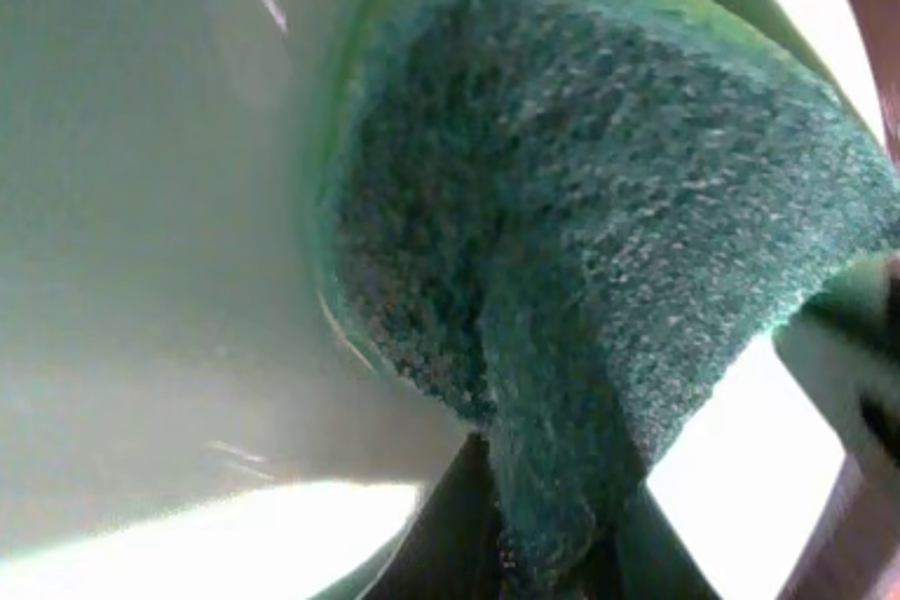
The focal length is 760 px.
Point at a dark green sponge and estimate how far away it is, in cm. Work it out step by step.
Pixel: (584, 226)
Edges: (344, 54), (711, 393)
Apparent span = sqrt((711 - 344)^2 + (393 - 54)^2) = 500 px
Real span ≈ 5.3 cm
Depth = focal length * real span / apparent span = 760 * 5.3 / 500 = 8.1 cm
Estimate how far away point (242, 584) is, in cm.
9.5
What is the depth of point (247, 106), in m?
0.07
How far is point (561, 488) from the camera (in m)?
0.08
